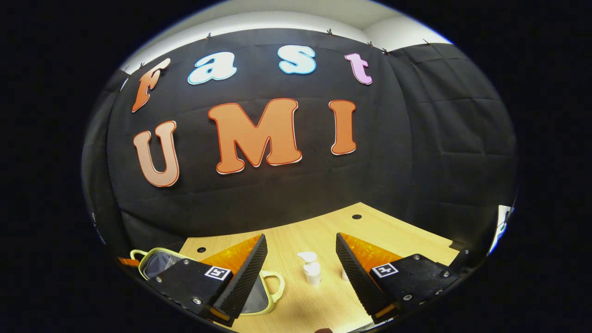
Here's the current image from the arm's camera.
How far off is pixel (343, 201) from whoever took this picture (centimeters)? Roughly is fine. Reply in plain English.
That's 82 centimetres.
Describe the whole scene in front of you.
My gripper's two dark and orange fingers reach out over a light wooden table. A tray with pale green handles sits towards the left, and a small white object stands between the fingers. Behind the table, a black curtain carries large decorative letters.
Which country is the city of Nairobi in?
Nairobi is in Kenya.
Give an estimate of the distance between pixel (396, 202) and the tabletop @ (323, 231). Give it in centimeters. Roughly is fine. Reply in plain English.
Around 64 centimetres.
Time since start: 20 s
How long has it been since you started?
20 seconds
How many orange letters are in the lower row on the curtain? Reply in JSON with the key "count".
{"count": 3}
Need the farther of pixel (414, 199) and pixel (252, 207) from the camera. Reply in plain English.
Pixel (414, 199) is the more distant one.
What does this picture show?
It shows a wide, round view of my two gripper fingers over a wooden table, with colourful letters on a black curtain behind it.
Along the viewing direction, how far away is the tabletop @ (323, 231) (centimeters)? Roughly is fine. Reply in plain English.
Maybe 65 centimetres.
